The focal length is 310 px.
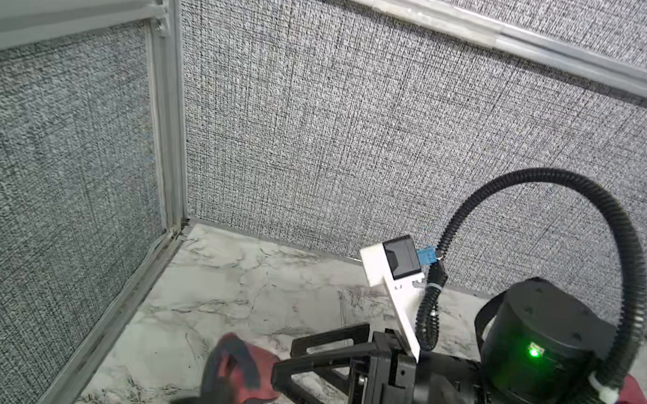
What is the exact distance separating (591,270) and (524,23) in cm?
54.4

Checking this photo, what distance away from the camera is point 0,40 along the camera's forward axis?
0.29 m

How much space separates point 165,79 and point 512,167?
651mm

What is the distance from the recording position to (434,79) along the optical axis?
53.1cm

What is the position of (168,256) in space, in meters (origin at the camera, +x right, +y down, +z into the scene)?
(-0.296, 0.100, 0.596)

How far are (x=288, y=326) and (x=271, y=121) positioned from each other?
0.35m

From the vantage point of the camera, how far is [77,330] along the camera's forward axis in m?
0.48

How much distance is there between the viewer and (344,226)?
701mm

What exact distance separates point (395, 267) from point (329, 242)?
47.7 centimetres

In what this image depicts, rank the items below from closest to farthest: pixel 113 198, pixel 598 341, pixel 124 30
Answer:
1. pixel 598 341
2. pixel 124 30
3. pixel 113 198

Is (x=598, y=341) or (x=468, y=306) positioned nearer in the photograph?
(x=598, y=341)

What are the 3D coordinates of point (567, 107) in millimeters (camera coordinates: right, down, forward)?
(411, -148, 530)

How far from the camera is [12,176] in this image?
1.119 feet

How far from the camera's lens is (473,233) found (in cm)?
68.0

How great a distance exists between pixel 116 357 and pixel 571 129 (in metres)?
0.81

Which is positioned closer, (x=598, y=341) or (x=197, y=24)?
(x=598, y=341)

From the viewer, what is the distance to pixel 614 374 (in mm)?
166

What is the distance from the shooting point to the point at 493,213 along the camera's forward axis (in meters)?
0.65

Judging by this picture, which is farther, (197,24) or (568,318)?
(197,24)

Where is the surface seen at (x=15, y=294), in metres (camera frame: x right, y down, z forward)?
(-0.362, 0.102, 0.366)

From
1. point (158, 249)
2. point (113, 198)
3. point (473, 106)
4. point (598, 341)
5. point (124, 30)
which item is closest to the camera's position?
point (598, 341)

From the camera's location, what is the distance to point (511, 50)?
0.47 meters

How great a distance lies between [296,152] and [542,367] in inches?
20.17
